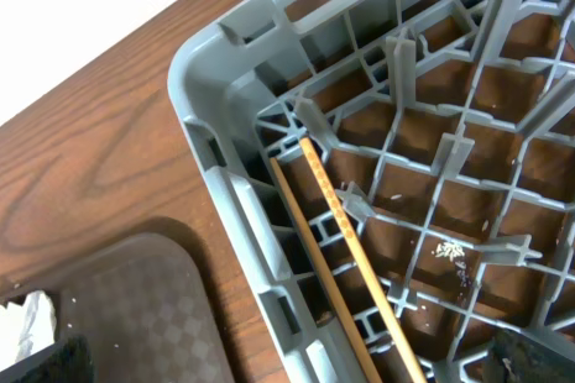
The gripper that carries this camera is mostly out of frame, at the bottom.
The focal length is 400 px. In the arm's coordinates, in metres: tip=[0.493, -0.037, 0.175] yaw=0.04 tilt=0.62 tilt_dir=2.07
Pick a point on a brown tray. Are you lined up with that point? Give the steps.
Brown tray: pixel (129, 297)
Where the gripper would land if lowered straight down: (364, 306)
Gap right in the image ~ -0.186 m
Gap up in the image ~ 0.000 m
Image right, in the arm's axes = (cos(yaw), sin(yaw)) = (cos(0.04), sin(0.04)) = (0.999, 0.040)
Image up, in the arm's axes = (-sin(yaw), cos(yaw)) = (-0.040, 0.999)
Move = gap right * image right + gap up * image up = -0.186 * (0.999, 0.040) + 0.000 * (-0.040, 0.999) = (-0.186, -0.007) m
Target = tip + move = (0.493, -0.037) + (-0.186, -0.007) = (0.307, -0.044) m
Length of the move = sqrt((-0.186)**2 + (-0.007)**2) = 0.186 m
Lined up (within 0.02 m)? 0.186 >= 0.02, so no
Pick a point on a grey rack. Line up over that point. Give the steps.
Grey rack: pixel (250, 78)
Where the gripper would land if lowered straight down: (364, 306)
Gap right in the image ~ -0.062 m
Gap up in the image ~ 0.139 m
Image right, in the arm's axes = (cos(yaw), sin(yaw)) = (cos(0.04), sin(0.04)) = (0.999, 0.040)
Image up, in the arm's axes = (-sin(yaw), cos(yaw)) = (-0.040, 0.999)
Move = gap right * image right + gap up * image up = -0.062 * (0.999, 0.040) + 0.139 * (-0.040, 0.999) = (-0.067, 0.136) m
Target = tip + move = (0.493, -0.037) + (-0.067, 0.136) = (0.426, 0.099) m
Length of the move = sqrt((-0.067)**2 + 0.136**2) = 0.152 m
Lined up already (within 0.02 m)? 0.152 >= 0.02, so no
